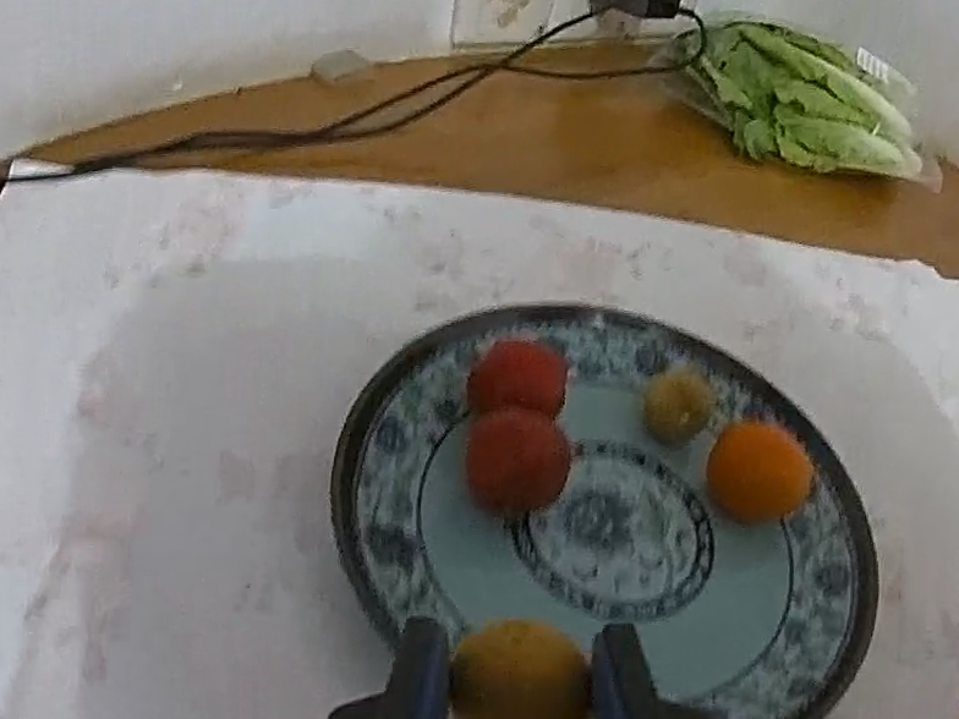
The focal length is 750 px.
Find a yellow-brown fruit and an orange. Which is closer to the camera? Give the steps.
Yellow-brown fruit: at (519, 687), depth ≈ 11.9 cm
Orange: at (757, 467), depth ≈ 23.1 cm
Depths: 11.9 < 23.1
Answer: yellow-brown fruit
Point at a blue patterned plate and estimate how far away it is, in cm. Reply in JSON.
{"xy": [757, 621], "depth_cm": 22.1}
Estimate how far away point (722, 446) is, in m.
0.237
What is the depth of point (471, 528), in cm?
22.4
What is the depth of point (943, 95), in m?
0.583
